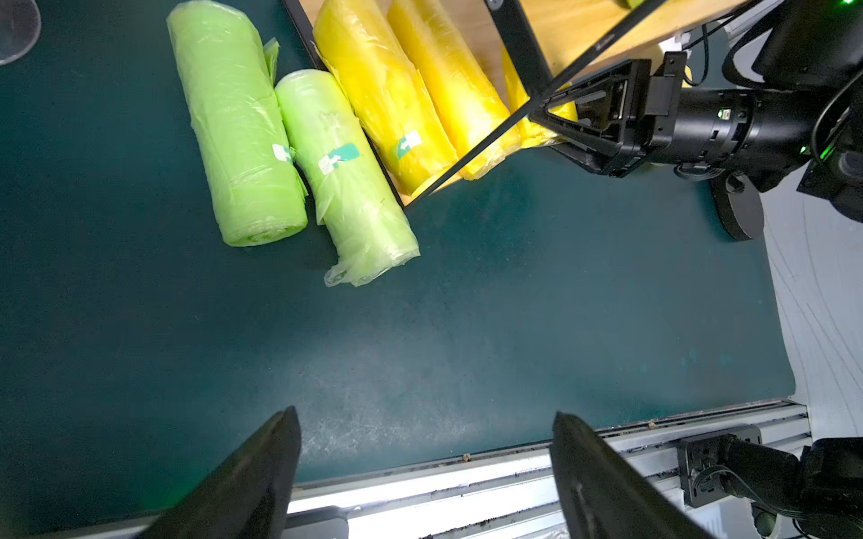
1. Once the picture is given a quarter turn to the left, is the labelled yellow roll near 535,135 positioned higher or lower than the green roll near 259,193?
higher
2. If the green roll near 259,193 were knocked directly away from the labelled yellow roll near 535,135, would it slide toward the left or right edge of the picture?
left
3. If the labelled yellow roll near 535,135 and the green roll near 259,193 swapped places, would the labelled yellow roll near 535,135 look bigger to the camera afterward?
yes
